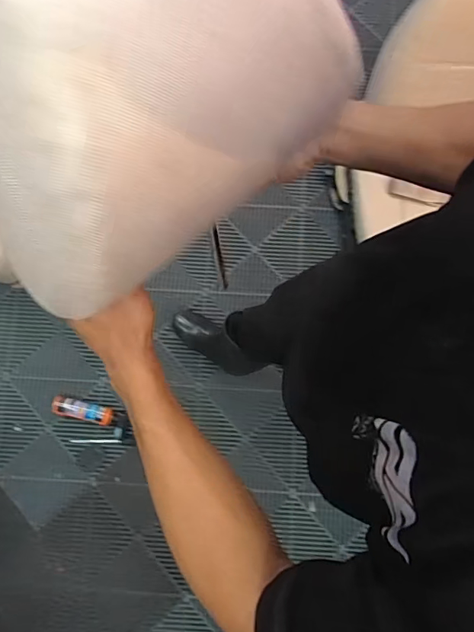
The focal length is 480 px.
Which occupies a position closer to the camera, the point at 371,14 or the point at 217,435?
the point at 217,435

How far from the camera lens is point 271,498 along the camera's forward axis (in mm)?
1318

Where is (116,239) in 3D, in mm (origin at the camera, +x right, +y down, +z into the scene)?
(-61, -39, 247)

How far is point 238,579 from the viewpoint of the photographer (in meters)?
0.357

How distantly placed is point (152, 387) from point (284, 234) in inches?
42.32

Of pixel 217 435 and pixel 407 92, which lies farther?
pixel 217 435

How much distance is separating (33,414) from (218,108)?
1.280 metres

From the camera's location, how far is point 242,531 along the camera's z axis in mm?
372

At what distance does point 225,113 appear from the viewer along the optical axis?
10.41 inches

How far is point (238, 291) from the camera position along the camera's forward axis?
4.549ft

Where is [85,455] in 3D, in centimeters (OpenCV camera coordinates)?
(-41.5, 38.4, 132.9)

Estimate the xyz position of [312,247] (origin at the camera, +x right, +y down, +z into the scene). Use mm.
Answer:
(223, -203, 1440)

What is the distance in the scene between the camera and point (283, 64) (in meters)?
0.286

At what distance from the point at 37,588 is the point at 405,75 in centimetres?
154.6

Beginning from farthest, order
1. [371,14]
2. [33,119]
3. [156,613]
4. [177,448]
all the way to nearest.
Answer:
1. [371,14]
2. [156,613]
3. [177,448]
4. [33,119]

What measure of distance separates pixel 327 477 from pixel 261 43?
0.429 meters

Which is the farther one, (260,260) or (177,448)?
(260,260)

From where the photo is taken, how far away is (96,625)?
1.241 meters

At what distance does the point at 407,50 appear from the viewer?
3.416 ft

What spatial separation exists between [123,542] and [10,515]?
312mm

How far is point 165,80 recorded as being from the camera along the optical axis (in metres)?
0.238

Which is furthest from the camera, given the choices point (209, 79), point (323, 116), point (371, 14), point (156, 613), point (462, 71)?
point (371, 14)

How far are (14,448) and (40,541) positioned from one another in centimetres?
25.2
